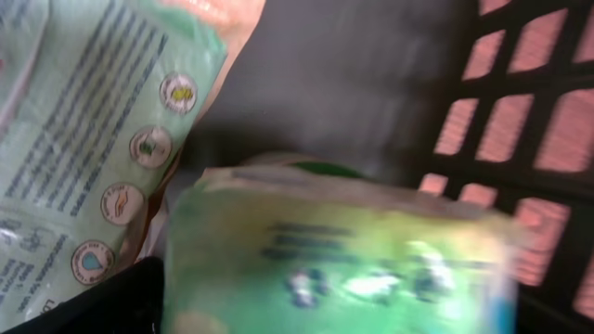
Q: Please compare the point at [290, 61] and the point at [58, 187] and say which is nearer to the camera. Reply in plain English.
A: It looks like the point at [58, 187] is nearer.
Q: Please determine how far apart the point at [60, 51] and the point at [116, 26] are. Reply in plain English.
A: roughly 16mm
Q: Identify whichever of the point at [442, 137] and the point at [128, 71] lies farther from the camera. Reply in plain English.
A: Farther: the point at [442, 137]
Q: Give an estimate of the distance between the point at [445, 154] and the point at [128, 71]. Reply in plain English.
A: I get 128mm.
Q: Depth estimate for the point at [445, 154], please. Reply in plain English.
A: Roughly 135mm from the viewpoint.
